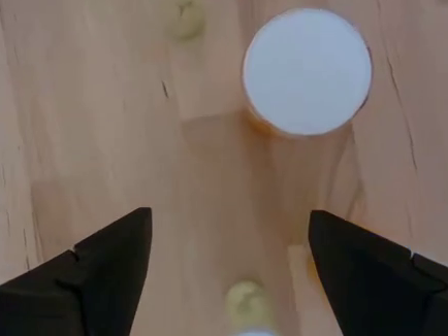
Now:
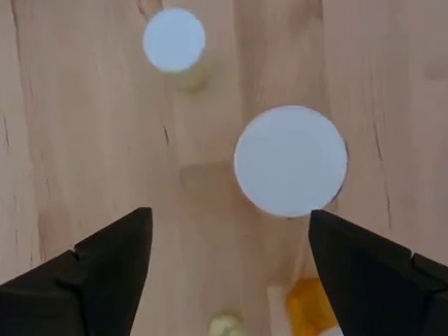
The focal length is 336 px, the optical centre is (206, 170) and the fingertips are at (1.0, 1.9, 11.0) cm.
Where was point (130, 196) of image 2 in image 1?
[131, 162]
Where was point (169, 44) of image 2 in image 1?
out of view
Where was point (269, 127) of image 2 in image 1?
[280, 35]
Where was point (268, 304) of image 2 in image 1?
[290, 266]
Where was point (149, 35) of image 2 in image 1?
out of view
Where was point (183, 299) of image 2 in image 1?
[195, 267]
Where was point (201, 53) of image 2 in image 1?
out of view
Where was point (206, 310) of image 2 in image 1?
[222, 277]
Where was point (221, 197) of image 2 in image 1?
[229, 151]
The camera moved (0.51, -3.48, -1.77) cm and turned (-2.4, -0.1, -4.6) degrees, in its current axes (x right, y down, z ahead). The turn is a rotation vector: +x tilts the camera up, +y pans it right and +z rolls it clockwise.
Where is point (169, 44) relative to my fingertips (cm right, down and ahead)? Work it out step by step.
Match in image 1: out of view, so can't triangulate
Estimated depth ≈ 14.3 cm
Right of the camera = (x − centre x) × depth / focal length = (169 − 206) × 14.3 / 336 = -1.6 cm
Down from the camera = (y − centre y) × depth / focal length = (44 − 170) × 14.3 / 336 = -5.4 cm
From the fingertips = (right, down, depth) − fingertips = (-1.6, -5.4, 14.3) − (1.0, 1.9, 11.0) = (-2.6, -7.3, 3.3) cm
Would closing now pinch that exact spot? no
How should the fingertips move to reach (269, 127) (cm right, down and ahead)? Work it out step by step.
Match in image 1: (280, 35)
Lens distortion: small
Corrected for the turn = (280, 35) rotated by (2.4, 0.1, 4.6) degrees = (293, 25)
Disparity in y = 25 − 127 = -102 px
Pixels from centre = 25 − 170 = -145 px
Depth = (focal length × move down − pixels from centre × move ahead) / disparity = (336 × (-3.48) − (-145) × (-1.77)) / (-102) = (-1169.28 − 256.65) / (-102) = -1425.93 / (-102) = 14.0 cm
Right of the camera = (x − centre x) × depth / focal length = (269 − 206) × 14.0 / 336 = 2.6 cm
Down from the camera = (y − centre y) × depth / focal length = (127 − 170) × 14.0 / 336 = -1.8 cm
From the fingertips = (right, down, depth) − fingertips = (2.6, -1.8, 14.0) − (1.0, 1.9, 11.0) = (1.6, -3.7, 3.0) cm
Would closing now pinch that exact spot? no
